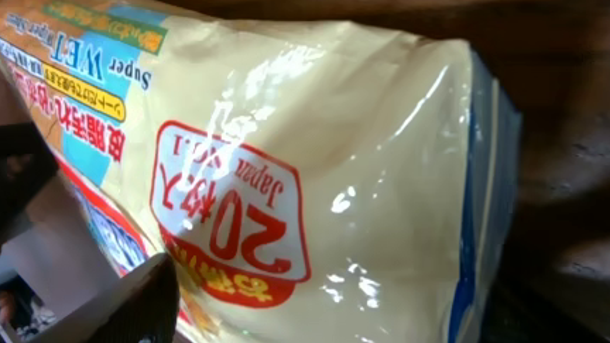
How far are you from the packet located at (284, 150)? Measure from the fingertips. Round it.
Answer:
0.03 meters in a straight line.
